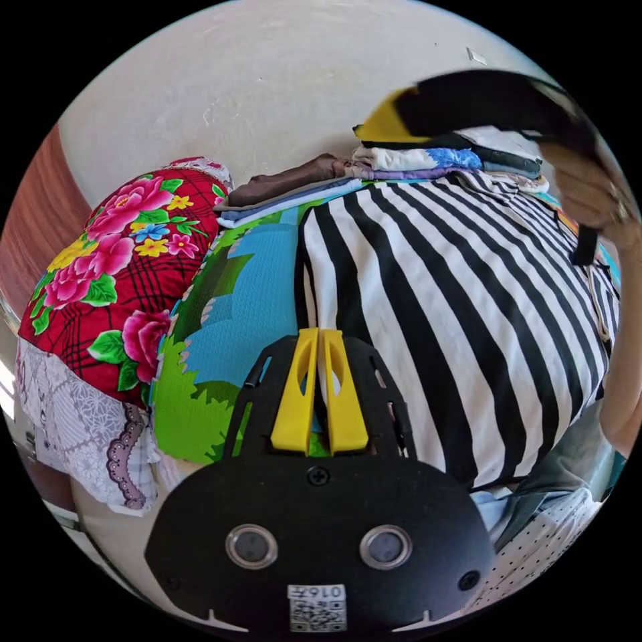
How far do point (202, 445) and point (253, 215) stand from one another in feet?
2.118

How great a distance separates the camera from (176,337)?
0.310 meters

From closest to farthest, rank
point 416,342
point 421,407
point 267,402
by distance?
point 267,402
point 421,407
point 416,342

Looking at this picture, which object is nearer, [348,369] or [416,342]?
[348,369]

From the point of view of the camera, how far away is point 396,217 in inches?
14.94

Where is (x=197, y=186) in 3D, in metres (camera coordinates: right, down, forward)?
(-0.470, -0.528, 0.494)

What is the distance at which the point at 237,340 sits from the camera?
283 millimetres

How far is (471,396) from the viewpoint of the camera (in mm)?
171

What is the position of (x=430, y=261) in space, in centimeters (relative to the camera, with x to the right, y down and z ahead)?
(18.8, -11.4, 28.4)

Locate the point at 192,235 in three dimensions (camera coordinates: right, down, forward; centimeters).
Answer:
(-37.0, -26.0, 42.1)

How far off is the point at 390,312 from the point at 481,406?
0.173m

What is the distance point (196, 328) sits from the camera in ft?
1.022

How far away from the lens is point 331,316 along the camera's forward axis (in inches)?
10.57

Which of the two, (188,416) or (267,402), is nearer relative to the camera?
(267,402)

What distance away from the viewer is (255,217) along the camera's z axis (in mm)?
549

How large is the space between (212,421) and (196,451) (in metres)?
0.058

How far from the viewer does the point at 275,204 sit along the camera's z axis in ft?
1.756

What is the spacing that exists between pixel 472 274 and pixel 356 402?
1.058 ft

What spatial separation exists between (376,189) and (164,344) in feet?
2.233

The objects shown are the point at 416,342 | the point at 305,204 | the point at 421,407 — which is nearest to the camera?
the point at 421,407

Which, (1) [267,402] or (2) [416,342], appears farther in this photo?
(2) [416,342]

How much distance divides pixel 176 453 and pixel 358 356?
32.6cm

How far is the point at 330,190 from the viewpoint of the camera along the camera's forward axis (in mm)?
518
